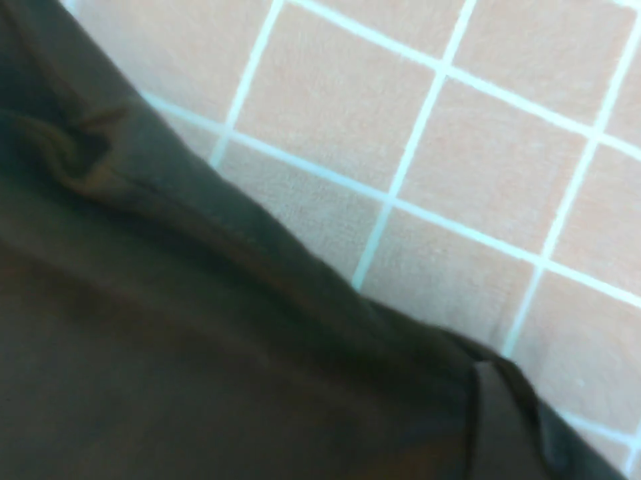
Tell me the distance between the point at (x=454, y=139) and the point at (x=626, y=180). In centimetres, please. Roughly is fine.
6 cm
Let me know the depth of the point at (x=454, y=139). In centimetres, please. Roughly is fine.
18 cm
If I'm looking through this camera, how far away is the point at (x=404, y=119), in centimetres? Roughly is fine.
18 cm
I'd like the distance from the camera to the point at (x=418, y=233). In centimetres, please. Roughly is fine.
18 cm
